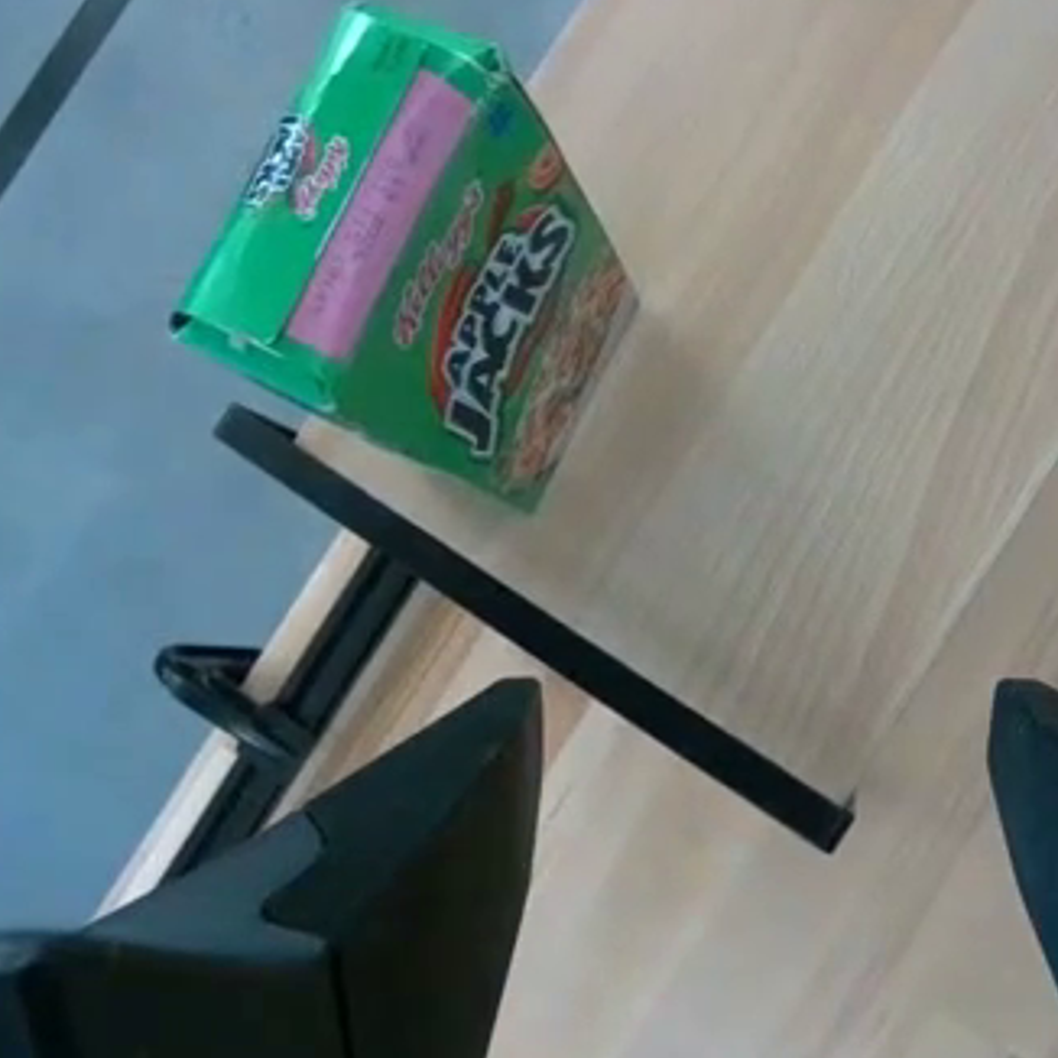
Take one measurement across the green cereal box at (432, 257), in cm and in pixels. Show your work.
Actual size ≈ 7.4 cm
Opposite edges: (345, 427), (521, 87)
Size in the image = sqrt((521 - 345)^2 + (427 - 87)^2) = 383 px
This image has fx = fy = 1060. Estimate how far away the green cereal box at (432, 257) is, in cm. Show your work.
Distance from the camera = focal length * actual size / size in the image = 1060 * 7.4 / 383 = 20.5 cm
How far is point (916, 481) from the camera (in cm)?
28.8
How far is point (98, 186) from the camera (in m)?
1.579
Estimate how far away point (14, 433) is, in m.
1.549
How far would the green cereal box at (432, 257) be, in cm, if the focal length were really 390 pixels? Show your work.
Distance from the camera = focal length * actual size / size in the image = 390 * 7.4 / 383 = 7.5 cm
